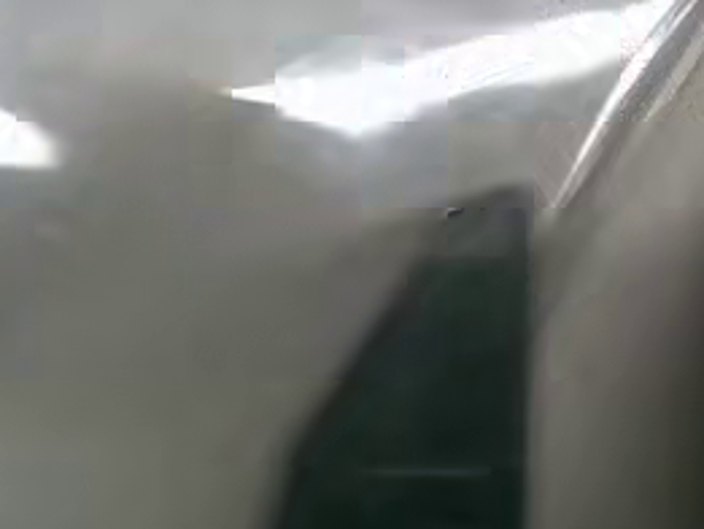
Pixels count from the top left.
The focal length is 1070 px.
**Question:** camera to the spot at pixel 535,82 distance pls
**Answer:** ~10.3 centimetres

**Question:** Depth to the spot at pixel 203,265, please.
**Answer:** ~11.5 centimetres

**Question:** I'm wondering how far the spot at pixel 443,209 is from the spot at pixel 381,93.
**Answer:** ~1.4 centimetres

